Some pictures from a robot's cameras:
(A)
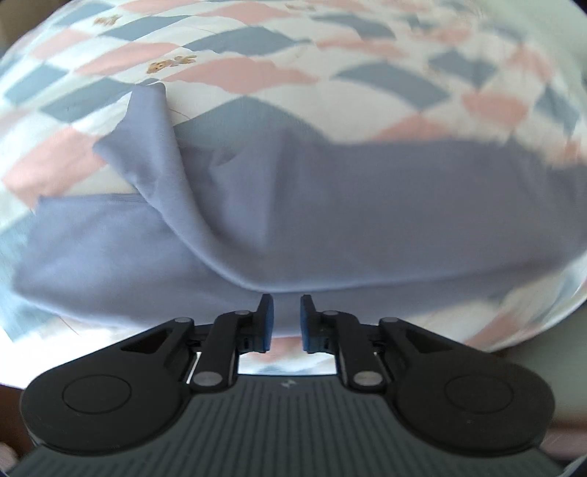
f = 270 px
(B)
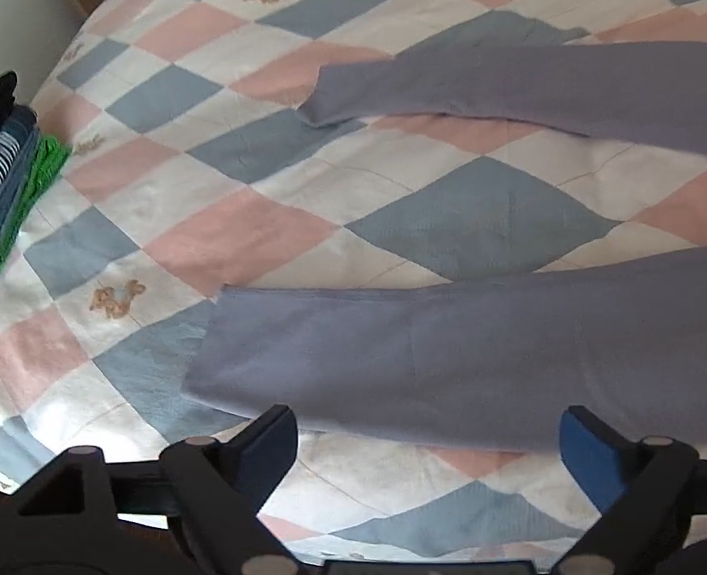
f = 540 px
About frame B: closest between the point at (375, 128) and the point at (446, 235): the point at (446, 235)
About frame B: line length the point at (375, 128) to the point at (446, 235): 16.4 centimeters
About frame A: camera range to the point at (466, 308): 21.7 centimeters
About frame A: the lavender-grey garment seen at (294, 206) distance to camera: 23.5 centimeters
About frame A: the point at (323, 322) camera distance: 10.3 centimeters
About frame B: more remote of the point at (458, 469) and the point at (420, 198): the point at (420, 198)
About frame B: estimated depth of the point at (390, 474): 35.5 centimeters
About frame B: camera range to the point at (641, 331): 33.3 centimeters
